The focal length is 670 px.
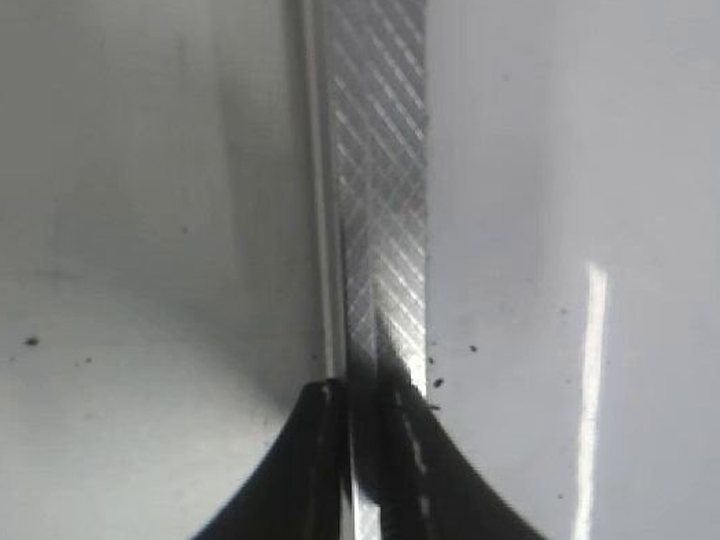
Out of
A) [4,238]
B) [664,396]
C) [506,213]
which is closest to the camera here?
[4,238]

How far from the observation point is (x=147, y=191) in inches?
4.15

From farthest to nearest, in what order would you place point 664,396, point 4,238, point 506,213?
point 664,396 → point 506,213 → point 4,238

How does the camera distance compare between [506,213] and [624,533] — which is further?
[624,533]

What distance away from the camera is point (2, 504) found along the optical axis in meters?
0.12

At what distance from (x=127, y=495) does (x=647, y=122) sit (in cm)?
11.6

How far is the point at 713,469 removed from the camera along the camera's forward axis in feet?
0.52

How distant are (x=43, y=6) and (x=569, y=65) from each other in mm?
84

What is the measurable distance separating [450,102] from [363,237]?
2.7 centimetres

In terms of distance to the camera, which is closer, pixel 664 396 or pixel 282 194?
pixel 282 194

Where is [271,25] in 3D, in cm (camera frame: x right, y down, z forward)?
(-1.4, -3.7, 10.3)

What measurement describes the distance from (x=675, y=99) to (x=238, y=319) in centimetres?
8.9

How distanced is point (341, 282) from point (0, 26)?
0.06 meters

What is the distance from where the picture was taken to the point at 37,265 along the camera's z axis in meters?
0.10

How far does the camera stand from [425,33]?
9.9 centimetres

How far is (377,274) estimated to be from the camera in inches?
4.29

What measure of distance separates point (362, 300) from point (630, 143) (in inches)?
2.31

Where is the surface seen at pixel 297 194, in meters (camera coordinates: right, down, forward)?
(-0.010, -0.013, 0.112)

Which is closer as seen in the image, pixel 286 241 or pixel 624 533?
pixel 286 241

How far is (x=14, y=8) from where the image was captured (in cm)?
9.2

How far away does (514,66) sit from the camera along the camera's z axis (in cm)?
11.4

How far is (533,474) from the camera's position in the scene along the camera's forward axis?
0.473 ft

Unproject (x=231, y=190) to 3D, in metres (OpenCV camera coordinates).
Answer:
(-0.021, -0.013, 0.109)
